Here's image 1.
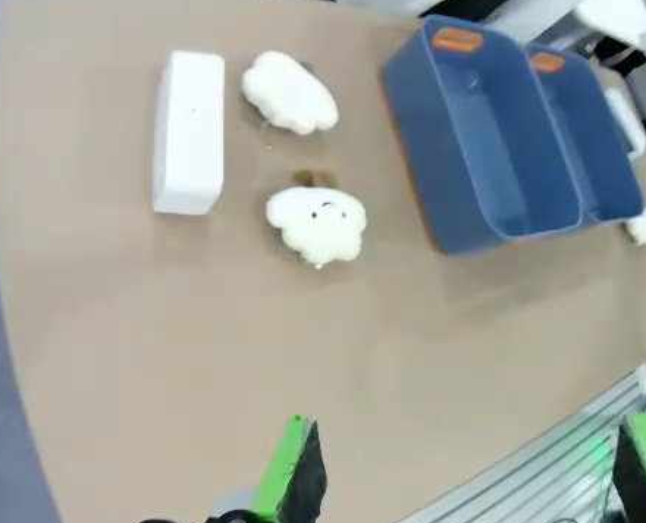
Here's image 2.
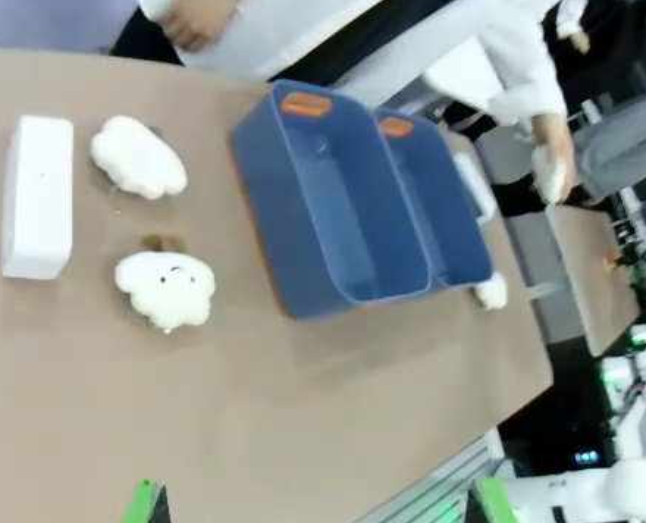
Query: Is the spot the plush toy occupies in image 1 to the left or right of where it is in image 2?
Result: right
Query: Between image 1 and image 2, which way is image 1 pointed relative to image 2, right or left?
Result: left
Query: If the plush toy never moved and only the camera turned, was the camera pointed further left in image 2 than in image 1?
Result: no
